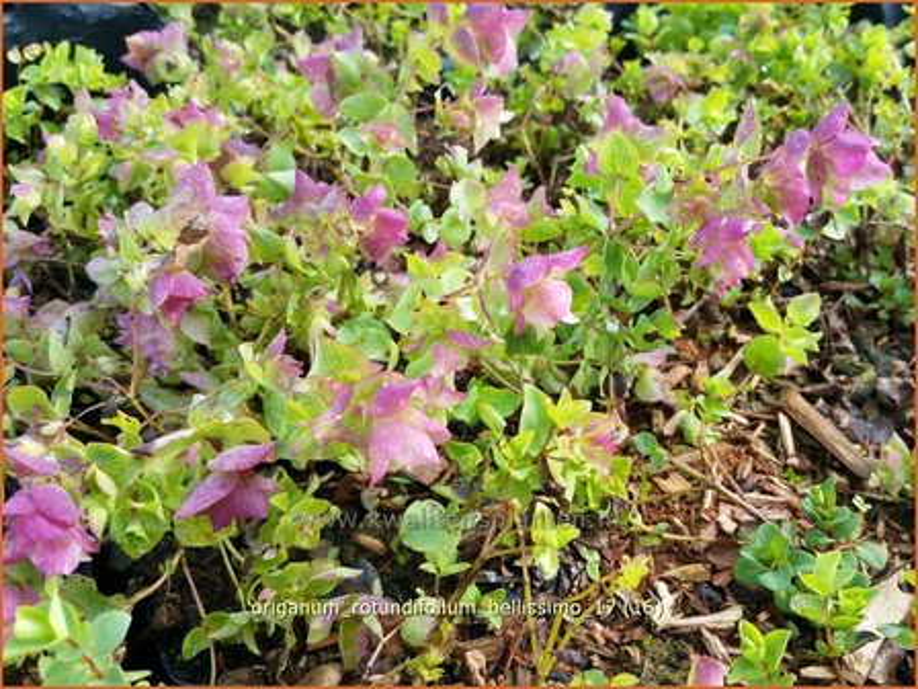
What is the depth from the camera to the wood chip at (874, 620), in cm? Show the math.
Opposite edges: (904, 571), (860, 684)
Real size across the view ≈ 3.5 cm
Size in the image = sqrt((904 - 860)^2 + (684 - 571)^2) = 121 px
Focal length ≈ 840 px
Depth = focal length * real size / size in the image = 840 * 3.5 / 121 = 24.3 cm
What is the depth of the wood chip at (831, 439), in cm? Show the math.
Opposite edges: (781, 392), (871, 475)
Real size across the view ≈ 4.2 cm
Size in the image = sqrt((871 - 781)^2 + (475 - 392)^2) = 122 px
Depth = focal length * real size / size in the image = 840 * 4.2 / 122 = 28.9 cm
